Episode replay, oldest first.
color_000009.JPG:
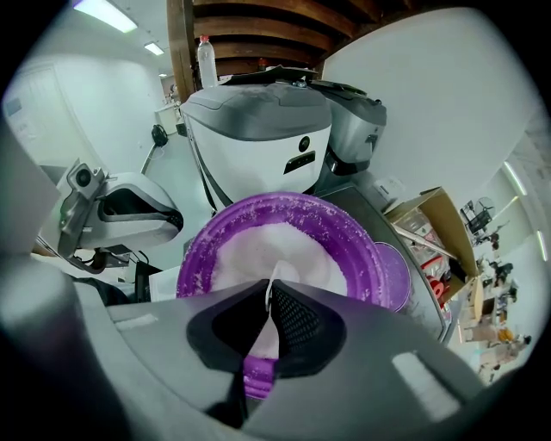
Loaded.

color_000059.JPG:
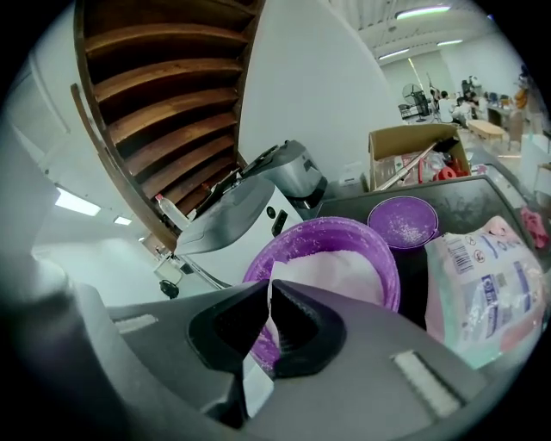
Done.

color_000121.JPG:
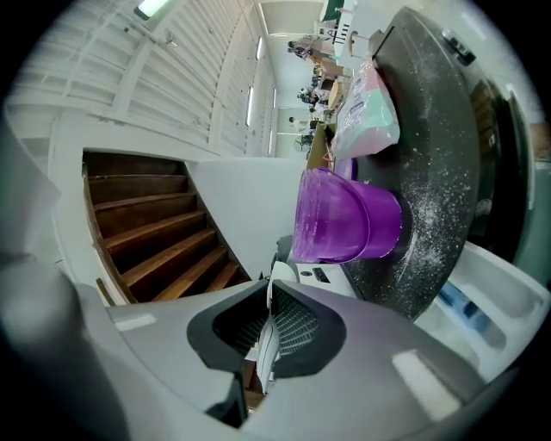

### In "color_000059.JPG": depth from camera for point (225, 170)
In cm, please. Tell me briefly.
About 171.2 cm from the camera.

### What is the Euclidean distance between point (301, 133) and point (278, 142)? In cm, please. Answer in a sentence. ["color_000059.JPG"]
My estimate is 26.1 cm.

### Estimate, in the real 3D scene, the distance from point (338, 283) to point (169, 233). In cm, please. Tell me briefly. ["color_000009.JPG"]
Around 18.6 cm.

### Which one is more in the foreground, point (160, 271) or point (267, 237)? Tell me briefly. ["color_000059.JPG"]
Point (267, 237), it seems.

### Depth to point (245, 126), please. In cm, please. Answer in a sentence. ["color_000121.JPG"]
The camera is 336.4 cm from point (245, 126).

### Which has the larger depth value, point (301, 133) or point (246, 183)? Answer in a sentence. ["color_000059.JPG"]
The more distant is point (301, 133).

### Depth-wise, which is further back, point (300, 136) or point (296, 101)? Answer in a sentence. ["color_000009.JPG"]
The more distant is point (300, 136).

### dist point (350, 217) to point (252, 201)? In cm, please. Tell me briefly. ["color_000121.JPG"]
Around 146.7 cm.

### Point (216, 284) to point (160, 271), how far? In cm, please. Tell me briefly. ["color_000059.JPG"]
Best guess: 413.5 cm.

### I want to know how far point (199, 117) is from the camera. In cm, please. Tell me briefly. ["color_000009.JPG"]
28.3 cm from the camera.

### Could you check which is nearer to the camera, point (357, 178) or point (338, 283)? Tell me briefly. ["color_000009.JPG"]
point (338, 283)

